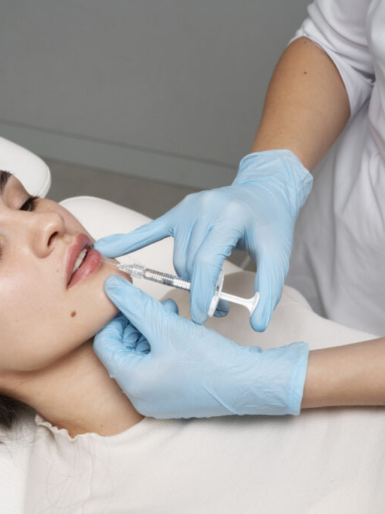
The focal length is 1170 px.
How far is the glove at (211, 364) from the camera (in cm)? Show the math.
Opposite edges: (94, 339), (299, 412)
True size ≈ 17.2 cm
Apparent size = sqrt((299 - 94)^2 + (412 - 339)^2) = 218 px
Distance = focal length * true size / apparent size = 1170 * 17.2 / 218 = 92.3 cm
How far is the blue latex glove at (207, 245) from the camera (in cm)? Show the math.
Opposite edges: (94, 243), (292, 242)
True size ≈ 15.9 cm
Apparent size = sqrt((292 - 94)^2 + (243 - 242)^2) = 198 px
Distance = focal length * true size / apparent size = 1170 * 15.9 / 198 = 94.0 cm
